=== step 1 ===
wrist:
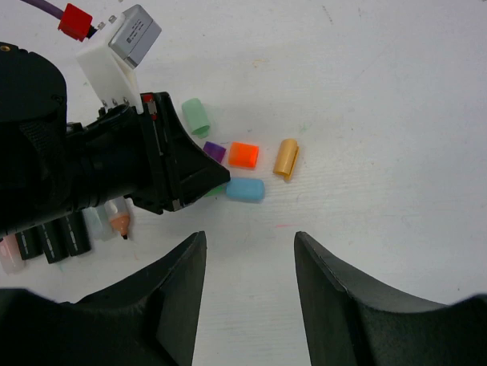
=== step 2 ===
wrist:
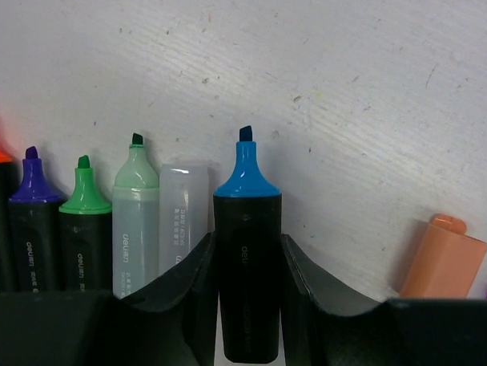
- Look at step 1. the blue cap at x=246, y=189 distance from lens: 34 centimetres.
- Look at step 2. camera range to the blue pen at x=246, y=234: 12 centimetres.
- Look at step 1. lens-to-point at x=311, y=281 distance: 11 centimetres.
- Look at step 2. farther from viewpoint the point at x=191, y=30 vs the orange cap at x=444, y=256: The point at x=191, y=30.
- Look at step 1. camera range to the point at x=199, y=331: 34 centimetres.
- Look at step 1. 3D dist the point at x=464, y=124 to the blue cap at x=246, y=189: 25 centimetres.
